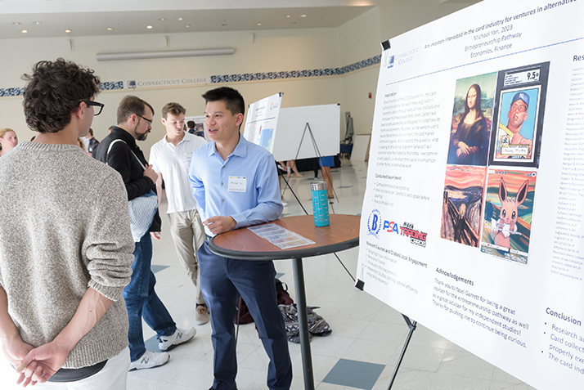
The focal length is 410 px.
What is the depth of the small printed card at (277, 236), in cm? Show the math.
Opposite edges: (247, 227), (315, 243)
Real size ≈ 30.6 cm
Size in the image = √((315 - 247)² + (243 - 227)²) = 70 px
Depth = focal length × real size / size in the image = 410 × 30.6 / 70 = 179.2 cm
